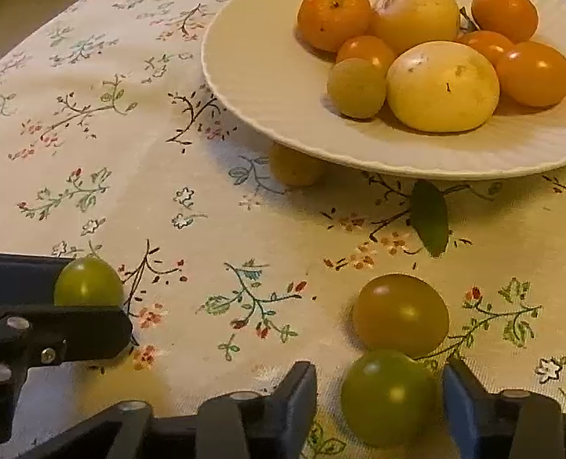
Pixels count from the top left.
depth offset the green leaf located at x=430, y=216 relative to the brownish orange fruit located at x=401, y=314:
4.7 centimeters.
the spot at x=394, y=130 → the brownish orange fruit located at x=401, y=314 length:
9.3 centimeters.
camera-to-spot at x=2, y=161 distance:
26.4 centimeters.
